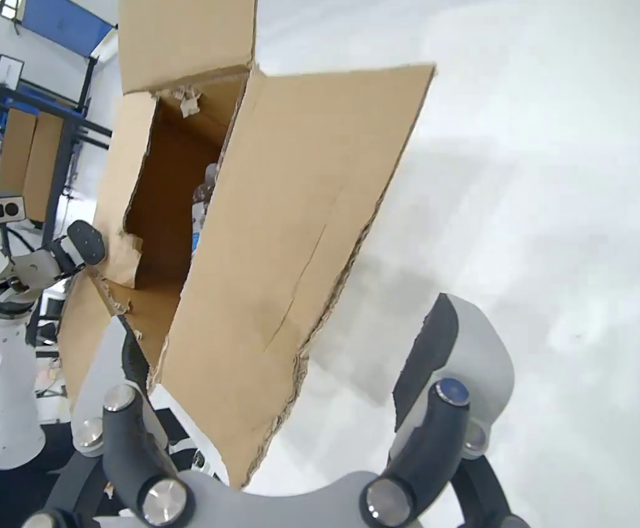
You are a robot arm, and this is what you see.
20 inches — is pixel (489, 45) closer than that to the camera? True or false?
True.
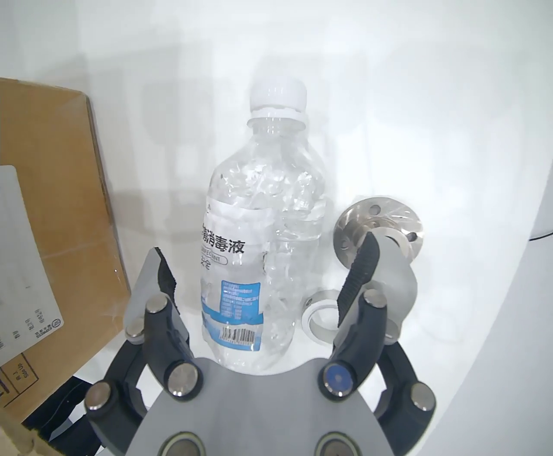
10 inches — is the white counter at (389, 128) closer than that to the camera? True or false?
True.
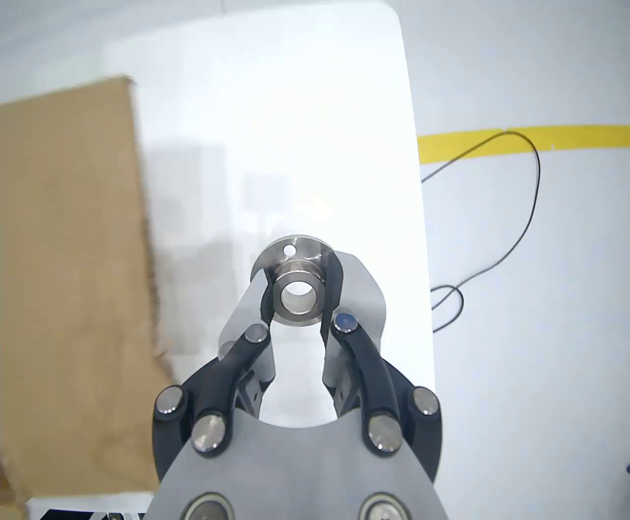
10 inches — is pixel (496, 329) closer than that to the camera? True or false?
False.
